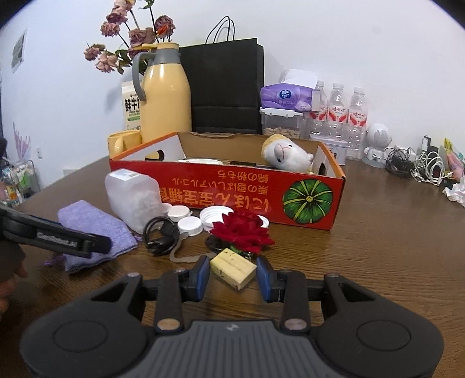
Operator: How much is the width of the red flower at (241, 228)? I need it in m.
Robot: Something like 0.053 m.
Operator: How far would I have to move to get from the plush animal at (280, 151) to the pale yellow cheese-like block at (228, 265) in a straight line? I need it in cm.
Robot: They're about 20.7 cm apart.
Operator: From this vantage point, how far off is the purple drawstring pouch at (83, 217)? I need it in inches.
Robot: The depth is 9.5 in.
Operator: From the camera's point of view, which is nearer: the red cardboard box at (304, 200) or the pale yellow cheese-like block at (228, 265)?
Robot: The pale yellow cheese-like block, by the look of it.
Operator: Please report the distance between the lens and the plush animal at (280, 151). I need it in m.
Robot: That's 0.299 m.
